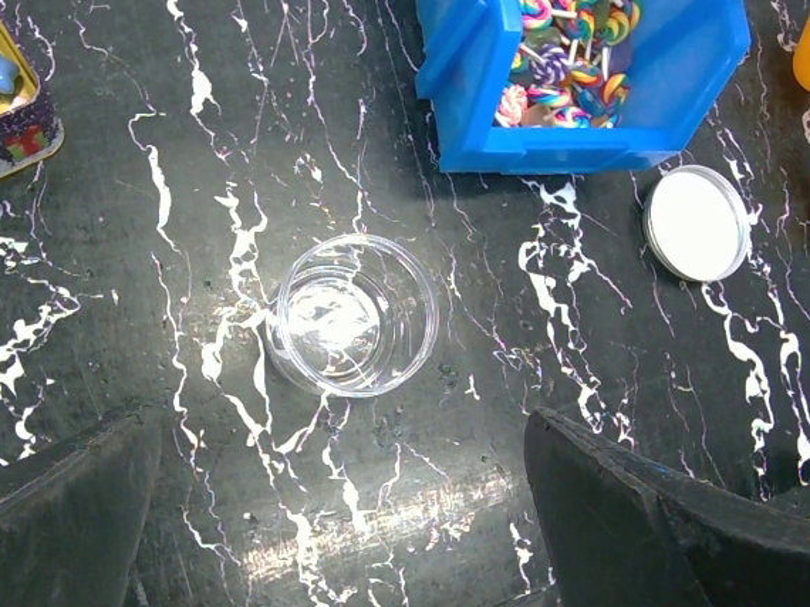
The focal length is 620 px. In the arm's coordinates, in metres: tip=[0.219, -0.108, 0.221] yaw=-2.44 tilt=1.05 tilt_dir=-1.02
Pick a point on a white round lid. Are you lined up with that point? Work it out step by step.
White round lid: at (698, 231)
Where the gripper would land, going straight down: (248, 433)
Error right in the picture ≈ 0.316 m
Error up in the picture ≈ 0.146 m
Picture right, in the arm's axes = (cos(yaw), sin(yaw)) = (cos(-2.44), sin(-2.44)) = (-0.764, -0.645)
Picture up, in the arm's axes = (-sin(yaw), cos(yaw)) = (0.645, -0.764)
Move = error right · picture right + error up · picture up = 0.316 · (-0.764, -0.645) + 0.146 · (0.645, -0.764) = (-0.147, -0.315) m
Goal = tip + move = (0.219, -0.108) + (-0.147, -0.315) = (0.072, -0.423) m
Distance to move = √((-0.147)² + (-0.315)²) = 0.348 m
Lined up (within 0.02 m)? 0.348 ≥ 0.02, so no
